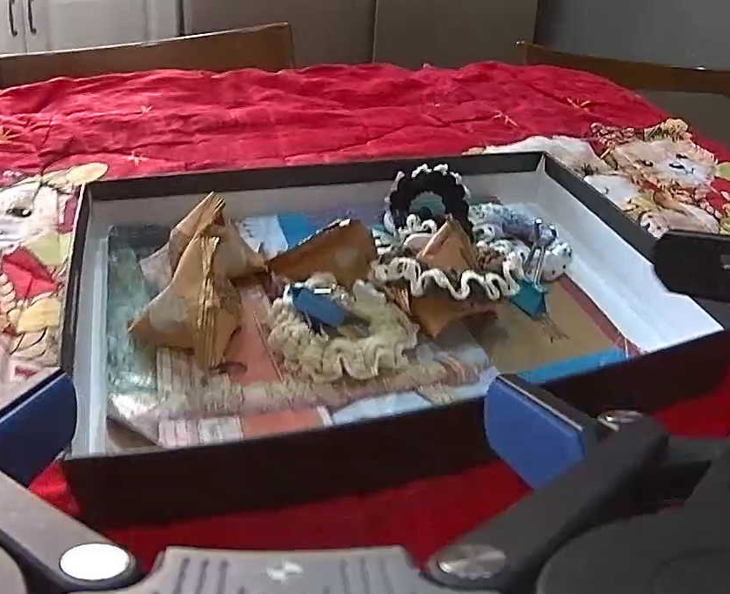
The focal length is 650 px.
Input: How far away does point (113, 347) sit from the point where this was shot?
A) 2.5 in B) 11.4 in C) 5.3 in D) 1.2 in
Output: B) 11.4 in
Input: Does the camera see the cream frilly scrunchie at (339, 347) from a shorter distance than point (333, 97)?
A) No B) Yes
Output: B) Yes
Input: How far away from the viewer does the shallow black tray at (401, 455) sit?
A) 14.5 in B) 9.5 in
Output: B) 9.5 in
Input: At what distance from the camera does the red quilted cloth at (208, 125) appear?
A) 20.9 in B) 10.7 in
Output: A) 20.9 in
